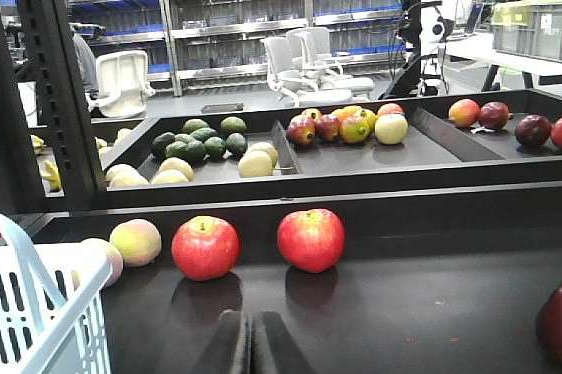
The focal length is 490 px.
If the end effector wanted to touch the basket @ (21,372), how should it shift along each of its own axes (inches)? Return JSON. Use signs: + is right and down and forward.
Answer:
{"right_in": -5.7, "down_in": 5.3, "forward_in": 6.6}
